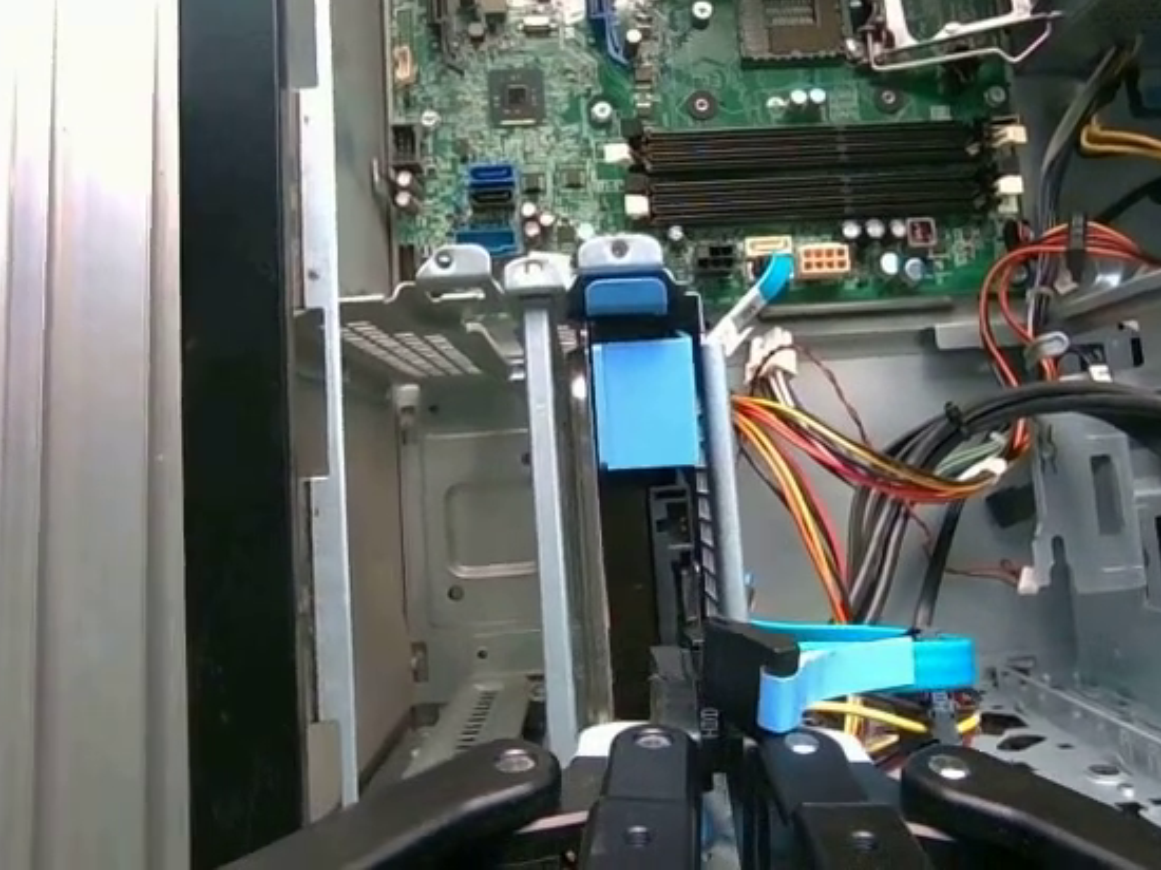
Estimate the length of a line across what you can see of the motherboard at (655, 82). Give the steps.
Real size ≈ 24.3 cm
Endpoints: (391, 82), (1005, 82)
Size in the image = 1005 − 391 = 614 px
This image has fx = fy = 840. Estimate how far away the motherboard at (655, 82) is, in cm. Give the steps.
Distance = focal length × real size / size in the image = 840 × 24.3 / 614 = 33.2 cm
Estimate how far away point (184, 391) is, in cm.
15.0
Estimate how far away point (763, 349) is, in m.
0.320
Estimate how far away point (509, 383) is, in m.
0.323
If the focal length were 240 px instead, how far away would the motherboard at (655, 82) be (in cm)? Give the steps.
Distance = focal length × real size / size in the image = 240 × 24.3 / 614 = 9.5 cm
